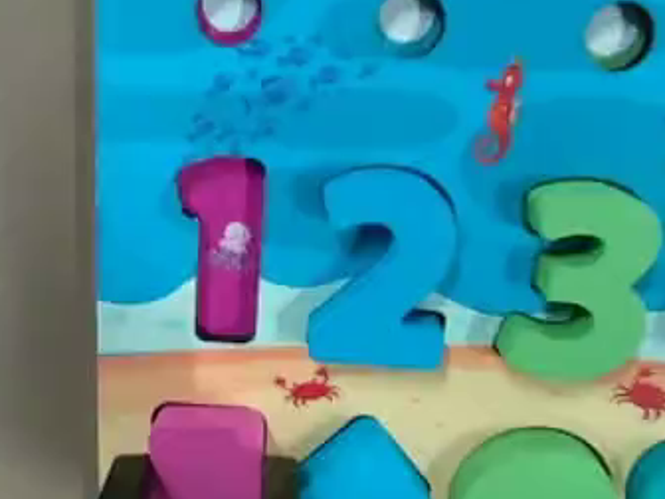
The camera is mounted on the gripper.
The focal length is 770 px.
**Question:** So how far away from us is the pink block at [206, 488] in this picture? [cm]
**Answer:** 14 centimetres

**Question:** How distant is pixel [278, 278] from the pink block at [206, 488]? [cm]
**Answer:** 4 centimetres

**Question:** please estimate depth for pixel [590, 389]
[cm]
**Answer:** 15 centimetres

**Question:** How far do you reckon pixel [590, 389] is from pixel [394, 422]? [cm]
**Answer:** 4 centimetres

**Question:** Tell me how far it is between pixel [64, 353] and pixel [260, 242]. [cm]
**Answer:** 5 centimetres

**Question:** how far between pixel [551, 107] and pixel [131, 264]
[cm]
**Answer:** 8 centimetres

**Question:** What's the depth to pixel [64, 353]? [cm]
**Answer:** 16 centimetres

